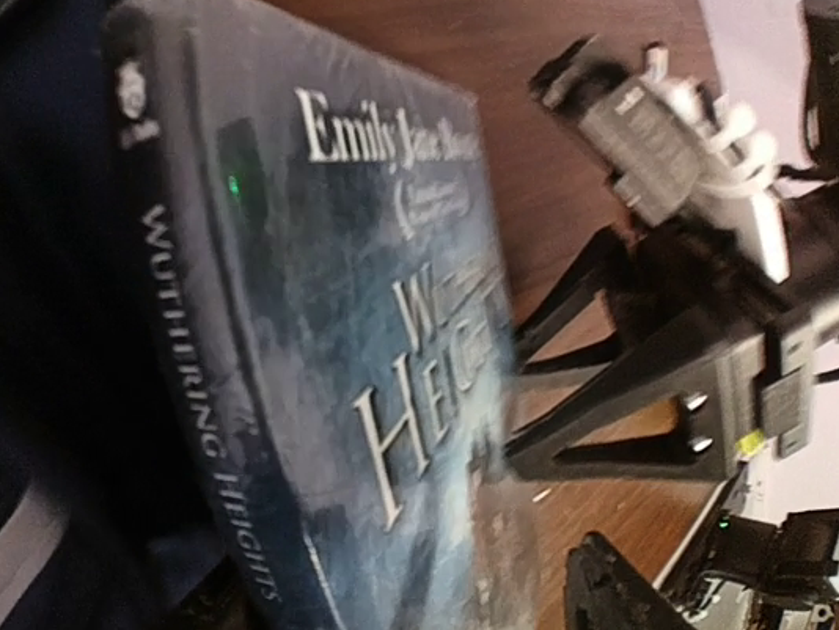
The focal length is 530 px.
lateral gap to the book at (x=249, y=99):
24 mm left
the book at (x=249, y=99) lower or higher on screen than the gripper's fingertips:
higher
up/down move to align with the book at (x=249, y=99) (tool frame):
83 mm up
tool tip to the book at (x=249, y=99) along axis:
6 mm
